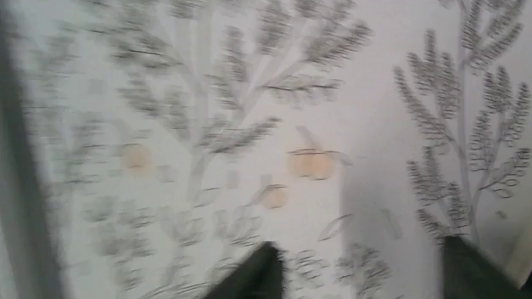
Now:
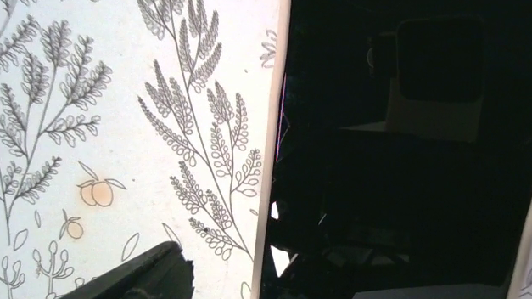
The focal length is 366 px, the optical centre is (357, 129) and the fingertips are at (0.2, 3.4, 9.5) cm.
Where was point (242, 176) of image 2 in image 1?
[500, 174]
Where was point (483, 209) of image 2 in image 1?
out of view
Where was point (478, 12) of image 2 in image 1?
out of view
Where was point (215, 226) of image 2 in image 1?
[448, 222]
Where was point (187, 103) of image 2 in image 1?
[458, 84]
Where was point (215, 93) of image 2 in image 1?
[496, 78]
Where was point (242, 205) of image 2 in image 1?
[489, 206]
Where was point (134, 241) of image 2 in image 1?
[342, 222]
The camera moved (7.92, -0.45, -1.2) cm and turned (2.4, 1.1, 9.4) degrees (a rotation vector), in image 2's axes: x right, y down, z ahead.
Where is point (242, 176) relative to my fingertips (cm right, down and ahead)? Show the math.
Match in image 1: (500, 174)
Lens distortion: small
Without the rotation = (500, 174) rotated by (-2.4, -1.1, -9.4) degrees = (499, 166)
Shift in x = 499 − 242 = 257 px
Pixels from centre = 499 − 357 = 142 px
Depth = (focal length × move right − pixels from centre × move ahead) / shift = (366 × 7.92 − 142 × (-1.2)) / 257 = (2898.72 − (-170.4)) / 257 = 3069.12 / 257 = 11.9 cm
Right of the camera = (x − centre x) × depth / focal length = (242 − 357) × 11.9 / 366 = -3.7 cm
Down from the camera = (y − centre y) × depth / focal length = (176 − 129) × 11.9 / 366 = 1.5 cm
From the fingertips = (right, down, depth) − fingertips = (-3.7, 1.5, 11.9) − (0.2, 3.4, 9.5) = (-3.9, -1.9, 2.4) cm
If I closed now, would that point be between the fingertips? no
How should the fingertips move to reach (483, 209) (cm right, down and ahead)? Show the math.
Match in image 1: out of view, so can't triangulate
Depth by eye ≈ 10.7 cm
Right of the camera = (x − centre x) × depth / focal length = (483 − 357) × 10.7 / 366 = 3.7 cm
Down from the camera = (y − centre y) × depth / focal length = (209 − 129) × 10.7 / 366 = 2.3 cm
From the fingertips = (right, down, depth) − fingertips = (3.7, 2.3, 10.7) − (0.2, 3.4, 9.5) = (3.5, -1.1, 1.2) cm
If I closed now, would that point be between the fingertips? no
